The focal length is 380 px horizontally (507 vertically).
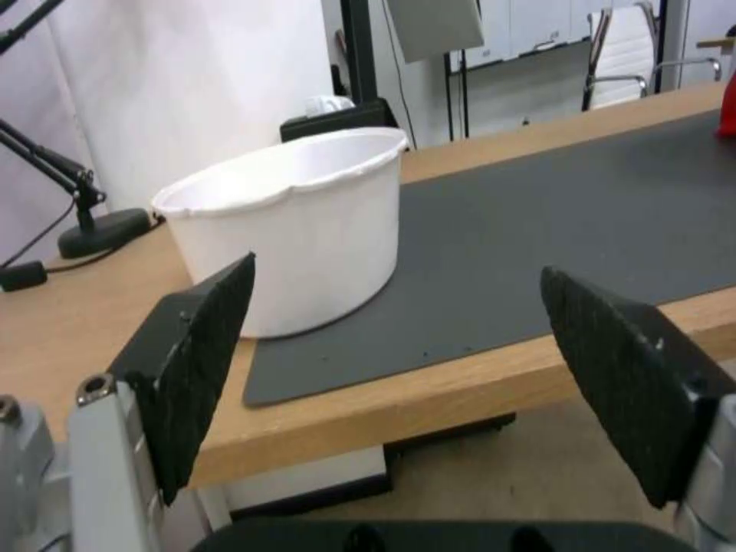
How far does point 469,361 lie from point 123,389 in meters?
0.21

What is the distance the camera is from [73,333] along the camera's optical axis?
396 mm

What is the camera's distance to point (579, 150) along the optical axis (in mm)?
582

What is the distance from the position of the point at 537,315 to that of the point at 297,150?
11.99 inches

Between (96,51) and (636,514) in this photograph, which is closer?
(96,51)

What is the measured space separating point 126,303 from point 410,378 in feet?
1.20

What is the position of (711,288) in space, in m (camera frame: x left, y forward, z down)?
(-0.245, 0.264, 0.006)

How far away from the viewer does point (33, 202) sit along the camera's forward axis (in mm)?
793

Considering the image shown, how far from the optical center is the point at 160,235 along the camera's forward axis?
2.150 feet

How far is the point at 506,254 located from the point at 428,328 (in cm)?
11.8

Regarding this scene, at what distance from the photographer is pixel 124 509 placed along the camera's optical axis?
58 mm

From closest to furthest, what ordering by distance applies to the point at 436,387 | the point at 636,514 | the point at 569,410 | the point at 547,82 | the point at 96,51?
the point at 436,387 → the point at 96,51 → the point at 636,514 → the point at 569,410 → the point at 547,82

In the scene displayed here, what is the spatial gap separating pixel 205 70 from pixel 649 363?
883 millimetres

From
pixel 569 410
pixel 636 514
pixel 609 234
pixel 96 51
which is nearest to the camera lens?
pixel 609 234

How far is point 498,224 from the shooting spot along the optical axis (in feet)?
1.35

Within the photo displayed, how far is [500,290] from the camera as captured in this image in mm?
307

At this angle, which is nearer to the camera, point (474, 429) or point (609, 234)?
point (609, 234)

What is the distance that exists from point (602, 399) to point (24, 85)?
3.352ft

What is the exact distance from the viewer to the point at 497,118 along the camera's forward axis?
124.69 inches

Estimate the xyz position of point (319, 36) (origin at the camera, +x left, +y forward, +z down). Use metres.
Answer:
(0.103, 0.778, -0.377)

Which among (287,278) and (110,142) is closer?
(287,278)

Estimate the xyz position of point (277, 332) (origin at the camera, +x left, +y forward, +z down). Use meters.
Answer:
(0.073, 0.302, 0.034)

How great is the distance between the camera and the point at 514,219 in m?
0.41
